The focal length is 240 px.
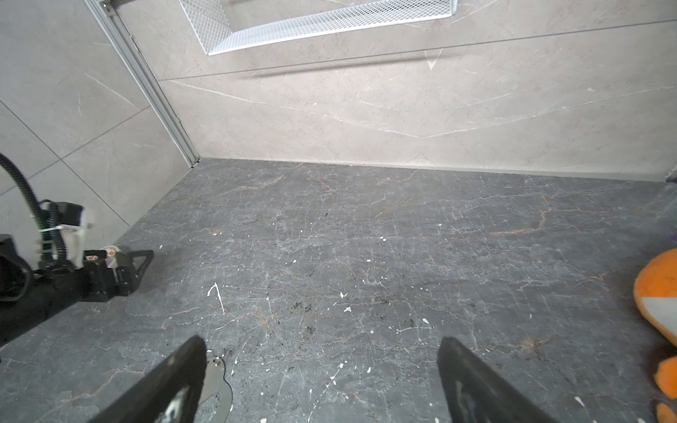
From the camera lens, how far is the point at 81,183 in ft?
1.921

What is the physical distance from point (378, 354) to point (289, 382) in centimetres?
12.5

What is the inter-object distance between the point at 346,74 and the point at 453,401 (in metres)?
0.543

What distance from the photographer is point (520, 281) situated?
0.349 meters

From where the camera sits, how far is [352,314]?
362 millimetres

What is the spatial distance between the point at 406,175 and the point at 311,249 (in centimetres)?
27.8

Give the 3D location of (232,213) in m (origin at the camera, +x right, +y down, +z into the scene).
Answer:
(-0.221, 0.005, 0.575)

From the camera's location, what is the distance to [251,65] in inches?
22.30

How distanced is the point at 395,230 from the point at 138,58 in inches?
31.38

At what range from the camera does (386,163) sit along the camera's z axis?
615 millimetres

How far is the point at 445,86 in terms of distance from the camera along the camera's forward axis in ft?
1.515

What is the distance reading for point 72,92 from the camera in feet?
1.828

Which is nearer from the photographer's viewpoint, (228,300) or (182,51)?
(228,300)

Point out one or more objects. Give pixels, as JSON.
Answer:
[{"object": "orange plush shark", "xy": [656, 296]}, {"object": "keyring", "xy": [216, 381]}]

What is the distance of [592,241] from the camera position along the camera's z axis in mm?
369

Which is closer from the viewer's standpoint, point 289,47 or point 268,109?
point 289,47

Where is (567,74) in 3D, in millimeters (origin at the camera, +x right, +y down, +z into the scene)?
(408, -214, 395)

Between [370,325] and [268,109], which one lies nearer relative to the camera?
[370,325]
